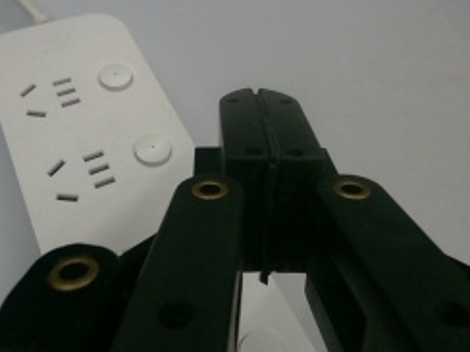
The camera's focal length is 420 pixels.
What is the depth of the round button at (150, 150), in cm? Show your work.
True span ≈ 1.4 cm
Opposite edges: (135, 150), (170, 150)
Span in the image = 170 − 135 = 35 px
Distance = focal length × true span / span in the image = 420 × 1.4 / 35 = 16.8 cm
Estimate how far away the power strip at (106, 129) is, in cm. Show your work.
True span ≈ 6.6 cm
Opposite edges: (12, 159), (172, 109)
Span in the image = √((172 − 12)² + (159 − 109)²) = 168 px
Distance = focal length × true span / span in the image = 420 × 6.6 / 168 = 16.5 cm
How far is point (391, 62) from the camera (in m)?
0.266
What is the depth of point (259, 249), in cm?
8.8
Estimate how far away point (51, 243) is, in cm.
14.3
